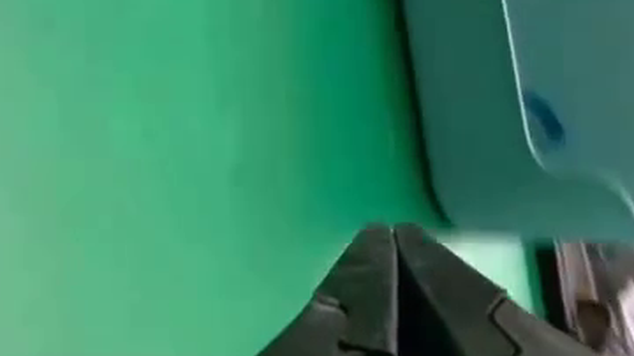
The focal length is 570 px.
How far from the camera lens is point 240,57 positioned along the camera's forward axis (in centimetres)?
27.0

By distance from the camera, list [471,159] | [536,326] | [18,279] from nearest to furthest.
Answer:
[536,326] < [18,279] < [471,159]

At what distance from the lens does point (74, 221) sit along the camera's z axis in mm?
203

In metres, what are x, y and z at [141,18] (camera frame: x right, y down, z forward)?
(-0.072, -0.065, 0.234)

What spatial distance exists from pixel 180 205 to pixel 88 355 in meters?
0.065

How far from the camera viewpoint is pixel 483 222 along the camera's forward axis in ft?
1.155

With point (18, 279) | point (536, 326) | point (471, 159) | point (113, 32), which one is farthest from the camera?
point (471, 159)

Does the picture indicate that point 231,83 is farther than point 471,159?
No

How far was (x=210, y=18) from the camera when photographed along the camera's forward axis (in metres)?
0.260

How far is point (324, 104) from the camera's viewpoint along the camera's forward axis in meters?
0.308

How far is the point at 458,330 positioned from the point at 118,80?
7.45 inches

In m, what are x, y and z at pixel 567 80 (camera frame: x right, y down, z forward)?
(0.205, -0.080, 0.457)

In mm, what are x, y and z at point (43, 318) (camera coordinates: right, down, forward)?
(-90, 46, 191)

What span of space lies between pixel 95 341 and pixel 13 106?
0.278ft

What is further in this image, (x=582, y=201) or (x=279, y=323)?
(x=582, y=201)

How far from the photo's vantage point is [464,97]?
34.0cm

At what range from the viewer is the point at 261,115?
274 millimetres

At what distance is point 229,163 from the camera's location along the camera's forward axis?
0.256 meters

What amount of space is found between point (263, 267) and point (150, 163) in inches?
2.78

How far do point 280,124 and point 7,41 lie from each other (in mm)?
125

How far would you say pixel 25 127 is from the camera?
0.641ft

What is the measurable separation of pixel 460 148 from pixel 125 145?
20.3 cm

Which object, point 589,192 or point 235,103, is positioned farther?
point 589,192
